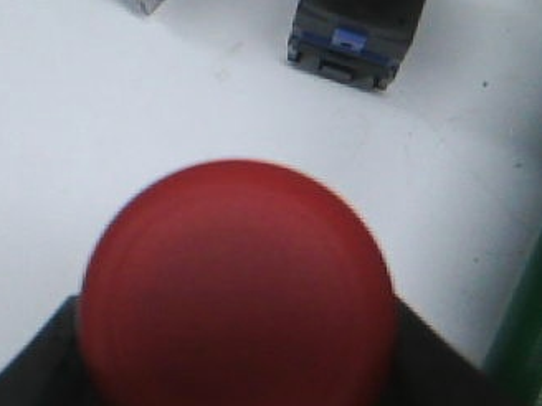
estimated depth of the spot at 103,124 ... 8.7 inches
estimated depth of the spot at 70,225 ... 8.5 inches
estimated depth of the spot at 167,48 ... 8.9 inches
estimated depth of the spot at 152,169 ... 8.6 inches
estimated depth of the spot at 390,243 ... 8.6 inches
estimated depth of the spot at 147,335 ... 3.9 inches
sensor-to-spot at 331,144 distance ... 8.8 inches
